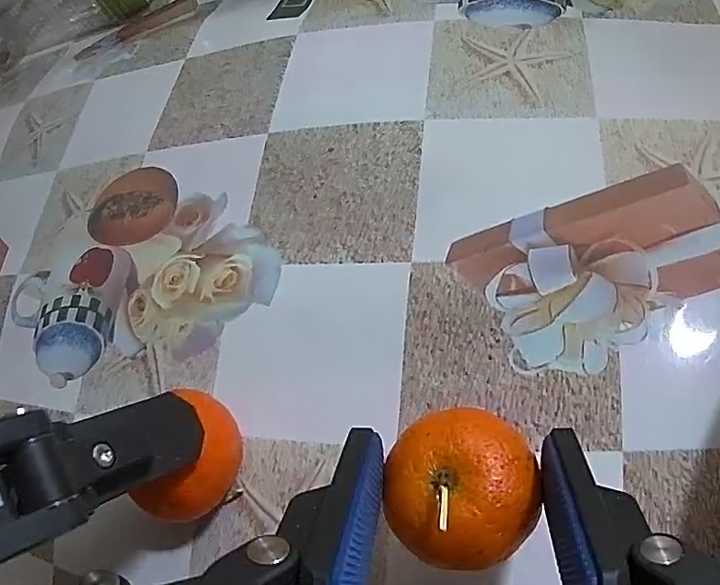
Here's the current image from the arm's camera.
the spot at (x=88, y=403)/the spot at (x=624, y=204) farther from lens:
The spot at (x=88, y=403).
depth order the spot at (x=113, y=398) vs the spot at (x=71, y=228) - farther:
The spot at (x=71, y=228).
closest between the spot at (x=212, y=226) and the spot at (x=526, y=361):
The spot at (x=526, y=361).
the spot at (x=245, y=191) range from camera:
22 cm.
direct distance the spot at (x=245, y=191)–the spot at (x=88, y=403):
11 cm.
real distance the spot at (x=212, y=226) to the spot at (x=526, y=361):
13 cm.
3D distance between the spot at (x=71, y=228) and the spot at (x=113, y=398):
10 cm.
